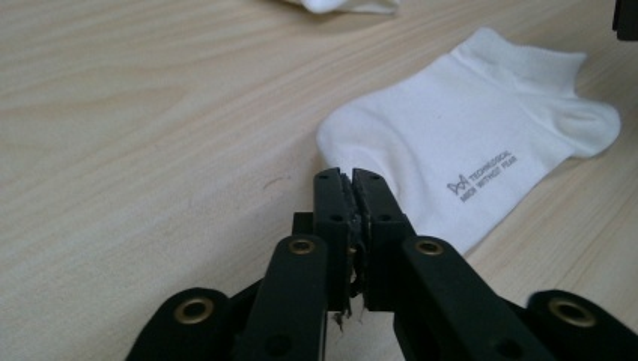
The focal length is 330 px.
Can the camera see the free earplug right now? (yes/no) No
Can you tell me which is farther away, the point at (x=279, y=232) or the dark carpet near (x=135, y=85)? This photo doesn't show any dark carpet.
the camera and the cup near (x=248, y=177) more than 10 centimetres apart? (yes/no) No cup in view, so I can't say.
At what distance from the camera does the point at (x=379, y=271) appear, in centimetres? 7.3 centimetres
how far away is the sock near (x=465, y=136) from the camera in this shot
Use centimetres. 16.1 centimetres
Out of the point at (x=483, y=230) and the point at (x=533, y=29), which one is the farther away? The point at (x=533, y=29)
